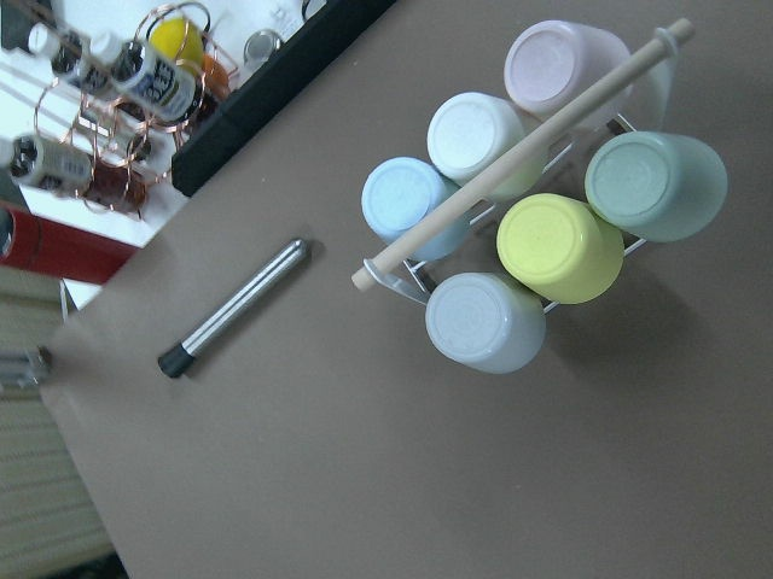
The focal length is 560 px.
Query: For a two-finger grasp, how wide is the yellow cup seen at (x=557, y=246)? Roughly is fine. Reply in plain English.
Result: Width-wise, the yellow cup seen at (x=557, y=246) comes in at 81mm.
Query: depth of the yellow cup seen at (x=557, y=246)
Roughly is fine. Reply in plain English.
Result: From the look of it, the yellow cup seen at (x=557, y=246) is 341mm from the camera.
